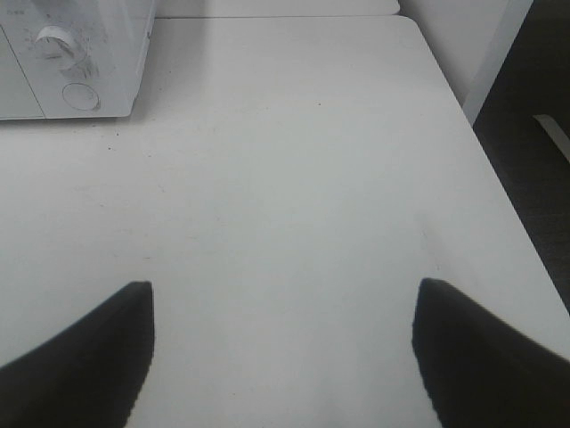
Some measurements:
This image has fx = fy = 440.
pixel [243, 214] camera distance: 17.4in
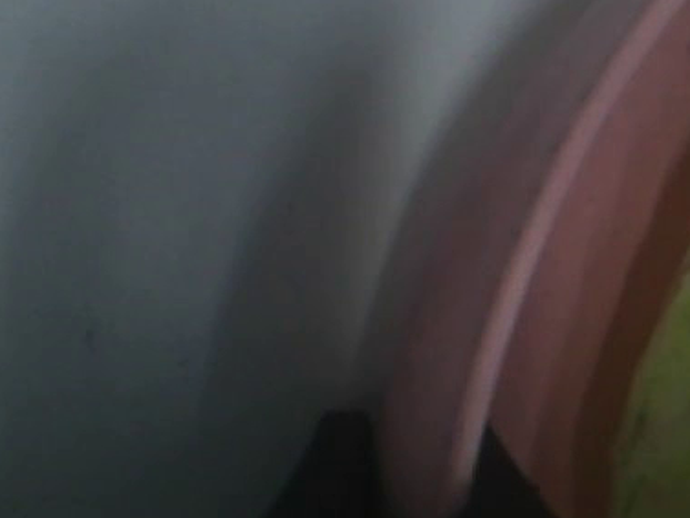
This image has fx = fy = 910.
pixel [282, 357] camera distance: 4.9in
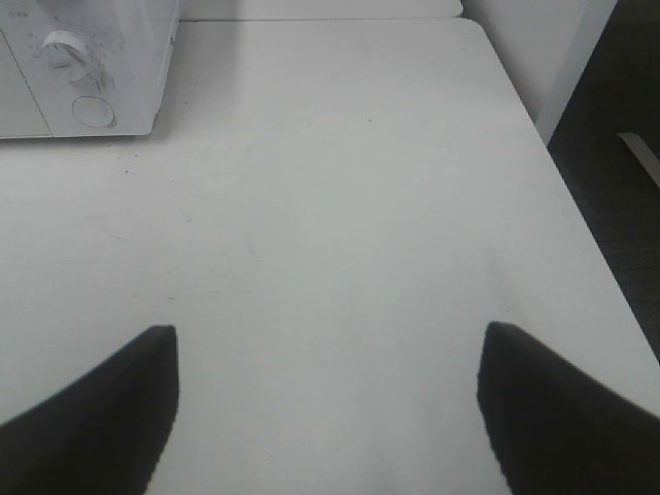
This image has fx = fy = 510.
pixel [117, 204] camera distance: 18.5in
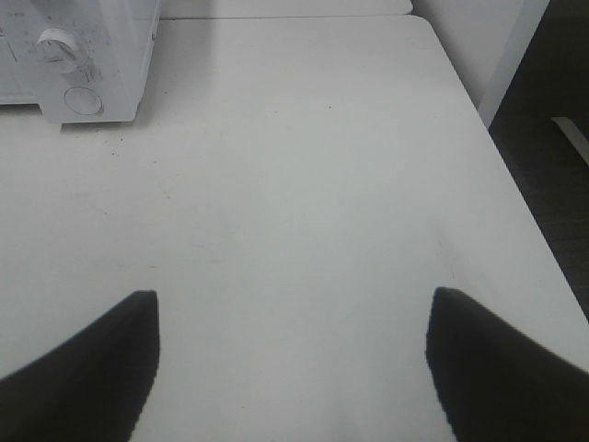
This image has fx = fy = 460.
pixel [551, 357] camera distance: 3.4in
